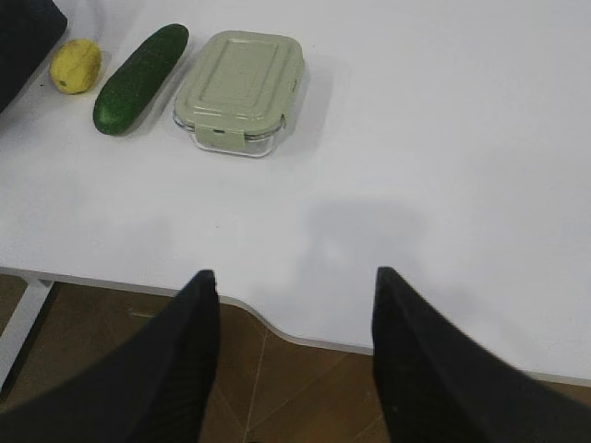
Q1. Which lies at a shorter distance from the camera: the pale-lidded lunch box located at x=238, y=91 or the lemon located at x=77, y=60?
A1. the pale-lidded lunch box

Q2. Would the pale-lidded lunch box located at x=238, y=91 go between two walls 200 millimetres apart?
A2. yep

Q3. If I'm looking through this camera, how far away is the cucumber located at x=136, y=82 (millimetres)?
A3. approx. 460 millimetres

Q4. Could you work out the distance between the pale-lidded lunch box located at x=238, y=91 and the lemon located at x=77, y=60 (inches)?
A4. approx. 7.8 inches

